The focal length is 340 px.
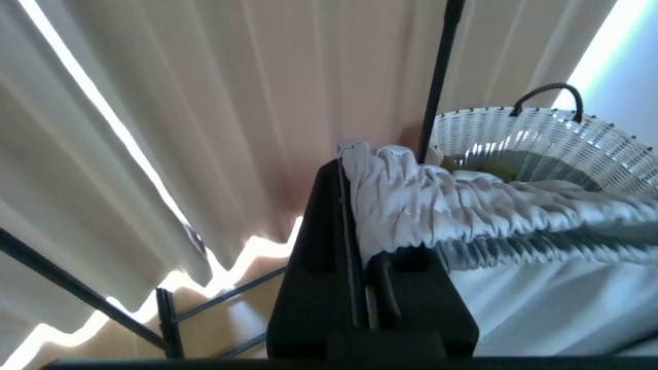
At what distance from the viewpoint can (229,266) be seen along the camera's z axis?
107.9 cm

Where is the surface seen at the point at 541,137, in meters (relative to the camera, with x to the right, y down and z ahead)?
(0.557, -0.119, 0.863)

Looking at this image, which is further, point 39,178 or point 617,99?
point 617,99

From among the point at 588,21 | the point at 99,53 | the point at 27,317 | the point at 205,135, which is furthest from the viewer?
the point at 588,21

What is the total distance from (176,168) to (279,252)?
493 mm

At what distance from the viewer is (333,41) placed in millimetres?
699

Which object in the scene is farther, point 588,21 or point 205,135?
point 588,21

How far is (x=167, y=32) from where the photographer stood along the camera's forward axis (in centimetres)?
56.3

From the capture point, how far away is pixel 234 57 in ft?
2.07

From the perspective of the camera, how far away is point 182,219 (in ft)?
2.83

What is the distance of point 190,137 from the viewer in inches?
28.58

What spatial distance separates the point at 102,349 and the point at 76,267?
0.32 meters

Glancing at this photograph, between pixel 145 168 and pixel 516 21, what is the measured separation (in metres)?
0.98

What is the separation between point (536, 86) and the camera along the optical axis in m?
1.15

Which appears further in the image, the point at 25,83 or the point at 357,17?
the point at 357,17

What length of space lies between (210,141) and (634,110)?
4.431ft

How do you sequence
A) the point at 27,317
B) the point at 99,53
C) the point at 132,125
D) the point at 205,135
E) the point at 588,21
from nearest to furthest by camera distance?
the point at 99,53
the point at 132,125
the point at 205,135
the point at 27,317
the point at 588,21

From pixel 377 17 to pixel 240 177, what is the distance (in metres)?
0.49

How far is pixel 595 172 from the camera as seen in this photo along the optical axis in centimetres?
84.9

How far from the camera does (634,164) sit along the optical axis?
78.0 cm

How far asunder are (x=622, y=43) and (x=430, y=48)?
0.74 meters

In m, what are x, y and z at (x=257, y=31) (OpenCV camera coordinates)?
(-0.124, -0.282, 0.626)

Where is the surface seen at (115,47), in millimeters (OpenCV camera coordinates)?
(-330, -215, 534)
